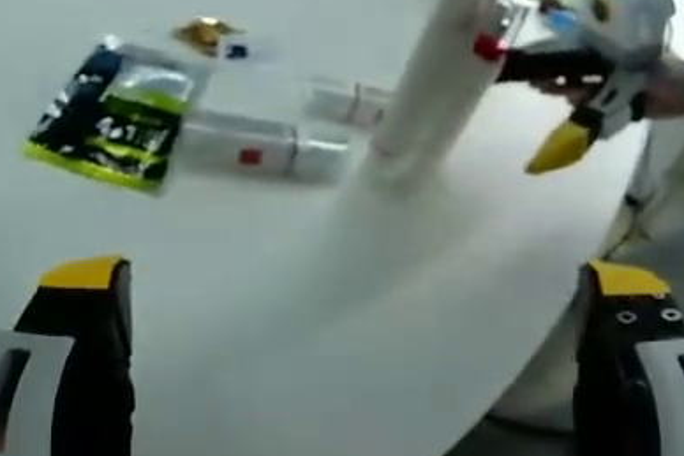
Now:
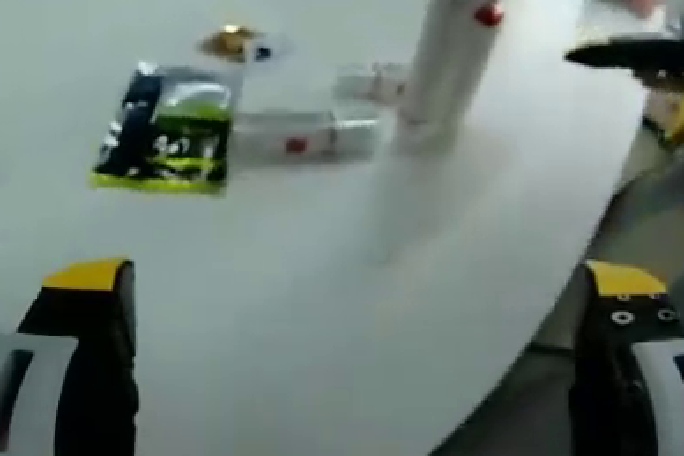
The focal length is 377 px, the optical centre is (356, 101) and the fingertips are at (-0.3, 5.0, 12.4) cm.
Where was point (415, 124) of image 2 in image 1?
[387, 156]
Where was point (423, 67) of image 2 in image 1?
[408, 96]
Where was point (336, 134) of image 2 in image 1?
[297, 153]
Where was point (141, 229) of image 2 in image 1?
[70, 214]
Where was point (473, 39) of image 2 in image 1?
[468, 73]
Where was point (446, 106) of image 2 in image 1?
[427, 142]
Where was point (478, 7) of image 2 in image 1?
[480, 37]
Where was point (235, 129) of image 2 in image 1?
[187, 126]
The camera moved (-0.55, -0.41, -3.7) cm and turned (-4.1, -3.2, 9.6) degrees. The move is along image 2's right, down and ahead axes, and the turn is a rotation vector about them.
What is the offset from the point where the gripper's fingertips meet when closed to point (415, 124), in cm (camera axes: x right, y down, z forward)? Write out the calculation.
Same point in image 1: (387, 156)
Lens distortion: small
Without the rotation = (387, 156) rotated by (4.1, 3.2, -9.6) degrees = (414, 121)
Disparity in y = 121 - 124 = -3 px, too small to triangulate
Estimated depth ≈ 31.8 cm
Right of the camera = (x - centre x) × depth / focal length = (415 - 356) × 31.8 / 377 = 5.0 cm
Down from the camera = (y - centre y) × depth / focal length = (124 - 101) × 31.8 / 377 = 1.9 cm
From the fingertips = (right, down, depth) - fingertips = (5.0, 1.9, 31.8) - (-0.3, 5.0, 12.4) = (5.3, -3.1, 19.4) cm
Would the fingertips close on that exact spot? no
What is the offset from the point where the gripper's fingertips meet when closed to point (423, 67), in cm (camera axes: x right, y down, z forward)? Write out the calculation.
Same point in image 1: (408, 96)
Lens distortion: small
Without the rotation = (408, 96) rotated by (4.1, 3.2, -9.6) degrees = (426, 58)
Disparity in y = 58 - 67 = -9 px, too small to triangulate
Estimated depth ≈ 28.6 cm
Right of the camera = (x - centre x) × depth / focal length = (423 - 356) × 28.6 / 377 = 5.1 cm
Down from the camera = (y - centre y) × depth / focal length = (67 - 101) × 28.6 / 377 = -2.6 cm
From the fingertips = (right, down, depth) - fingertips = (5.1, -2.6, 28.6) - (-0.3, 5.0, 12.4) = (5.4, -7.6, 16.2) cm
Would the fingertips close on that exact spot? no
